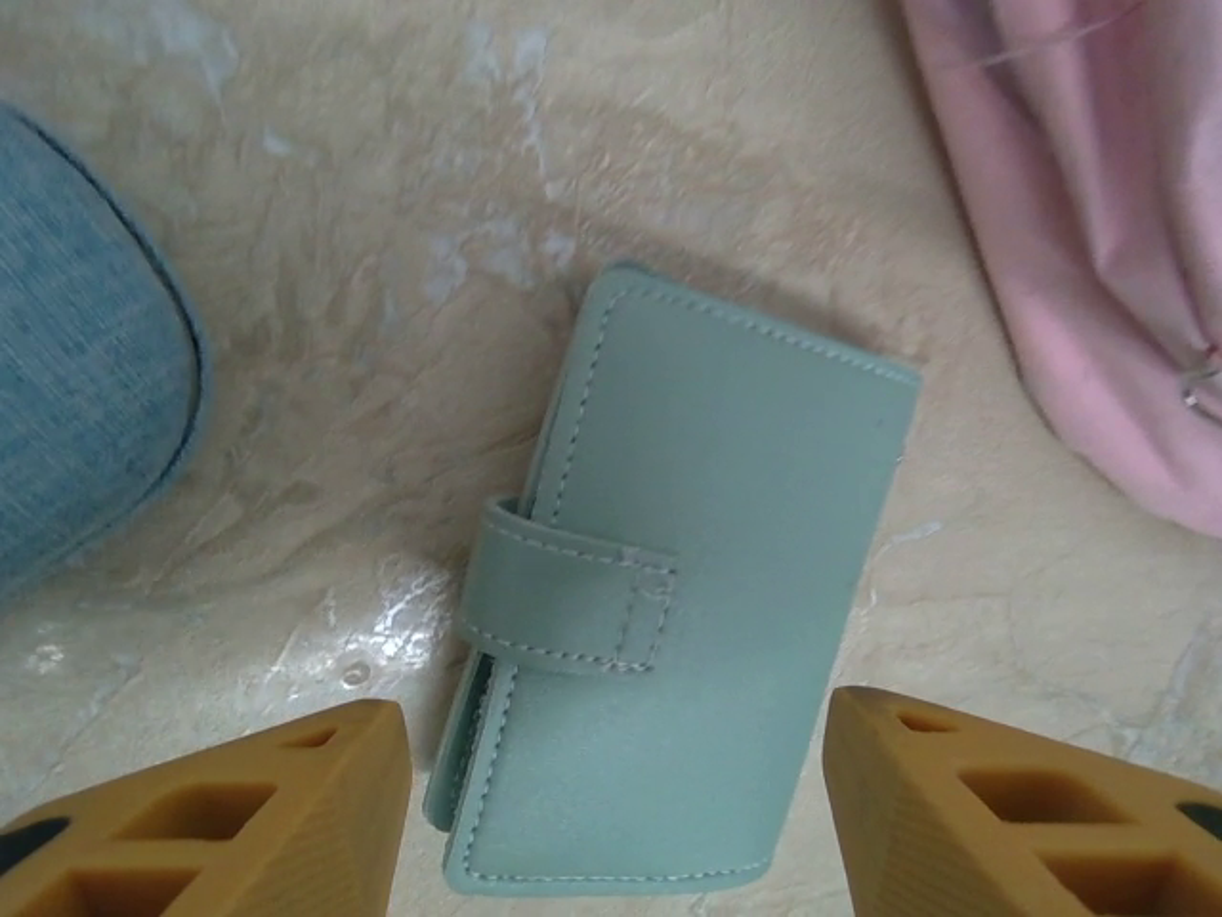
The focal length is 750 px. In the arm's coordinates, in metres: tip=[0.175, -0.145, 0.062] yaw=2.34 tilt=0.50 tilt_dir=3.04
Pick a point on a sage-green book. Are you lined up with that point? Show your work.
Sage-green book: at (669, 707)
Going straight down, the gripper lands at: (556, 659)
Gap right in the image: about 0.021 m
Gap up in the image: about -0.013 m
Image right, in the arm's axes = (cos(yaw), sin(yaw)) = (cos(2.34), sin(2.34)) = (-0.696, 0.718)
Image up, in the arm's axes = (-sin(yaw), cos(yaw)) = (-0.718, -0.696)
Move = gap right * image right + gap up * image up = 0.021 * (-0.696, 0.718) + (-0.013) * (-0.718, -0.696) = (-0.005, 0.024) m
Goal = tip + move = (0.175, -0.145) + (-0.005, 0.024) = (0.170, -0.121) m
Length of the move = sqrt((-0.005)^2 + 0.024^2) = 0.025 m
Lined up (within 0.02 m)? 0.025 >= 0.02, so no
